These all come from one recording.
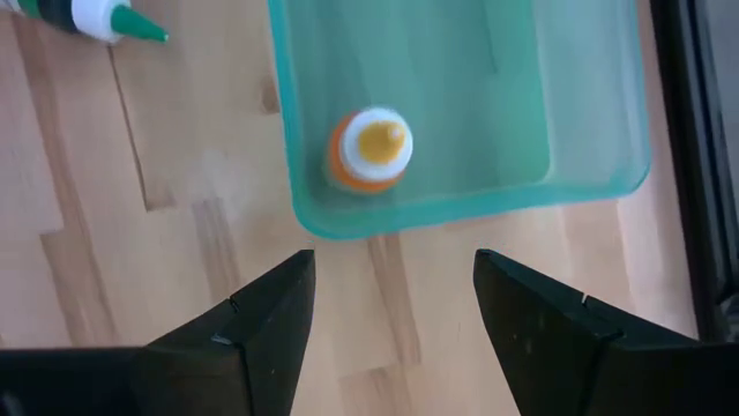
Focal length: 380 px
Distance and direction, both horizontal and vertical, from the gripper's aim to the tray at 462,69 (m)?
0.050 to the right, 0.054 up
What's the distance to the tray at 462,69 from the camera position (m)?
0.245
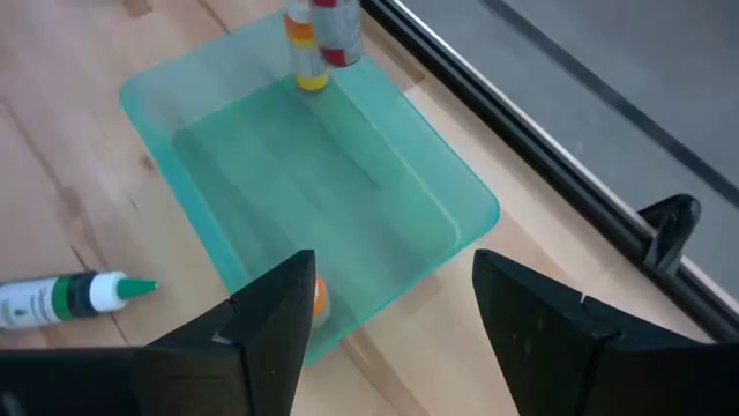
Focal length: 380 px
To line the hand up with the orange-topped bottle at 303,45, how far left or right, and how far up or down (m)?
0.066 to the left, 0.073 up
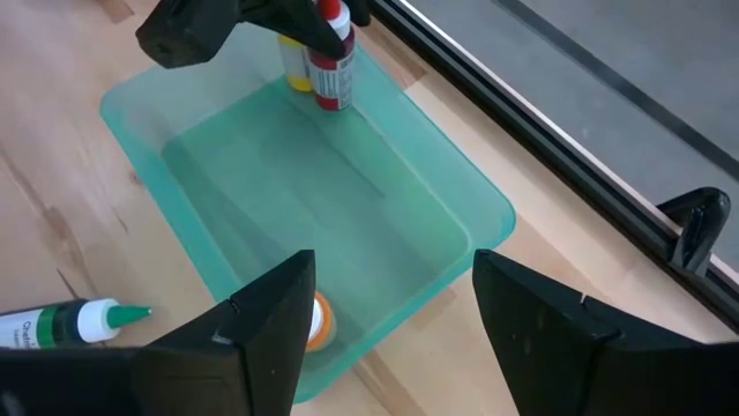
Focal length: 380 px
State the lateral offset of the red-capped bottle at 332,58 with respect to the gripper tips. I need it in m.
0.036 to the left
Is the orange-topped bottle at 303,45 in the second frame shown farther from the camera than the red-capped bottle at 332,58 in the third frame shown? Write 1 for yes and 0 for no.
1
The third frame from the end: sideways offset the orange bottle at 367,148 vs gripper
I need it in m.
0.011 to the left
